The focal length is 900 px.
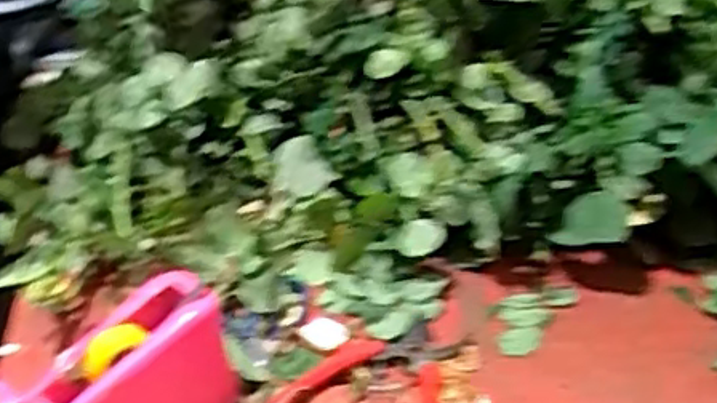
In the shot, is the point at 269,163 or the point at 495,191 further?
the point at 269,163

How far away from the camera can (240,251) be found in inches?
33.67

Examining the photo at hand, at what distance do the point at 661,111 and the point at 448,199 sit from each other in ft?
0.683

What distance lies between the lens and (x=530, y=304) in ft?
2.702

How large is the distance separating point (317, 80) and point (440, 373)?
37.8cm

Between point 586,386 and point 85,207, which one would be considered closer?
point 586,386

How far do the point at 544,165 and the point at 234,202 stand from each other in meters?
0.307

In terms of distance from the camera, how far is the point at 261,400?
72.1cm

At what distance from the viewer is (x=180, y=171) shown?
3.055 feet

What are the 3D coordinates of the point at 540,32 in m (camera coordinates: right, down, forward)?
(0.182, -0.170, 0.936)

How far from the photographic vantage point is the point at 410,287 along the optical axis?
843mm

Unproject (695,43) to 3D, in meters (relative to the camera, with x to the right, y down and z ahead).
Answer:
(0.312, -0.146, 0.871)

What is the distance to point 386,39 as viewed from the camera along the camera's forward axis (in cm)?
93.1

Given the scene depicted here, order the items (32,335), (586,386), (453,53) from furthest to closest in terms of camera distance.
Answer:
(453,53)
(32,335)
(586,386)

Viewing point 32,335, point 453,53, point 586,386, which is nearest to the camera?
point 586,386

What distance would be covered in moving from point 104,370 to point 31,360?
18.5 cm

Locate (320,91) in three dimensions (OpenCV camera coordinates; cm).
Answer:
(-4.1, -11.8, 97.9)

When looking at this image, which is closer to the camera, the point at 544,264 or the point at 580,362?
the point at 580,362

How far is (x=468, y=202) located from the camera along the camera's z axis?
85.1 cm

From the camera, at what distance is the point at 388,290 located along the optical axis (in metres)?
0.838

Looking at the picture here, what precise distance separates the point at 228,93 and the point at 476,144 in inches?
11.22

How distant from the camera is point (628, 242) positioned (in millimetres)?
870
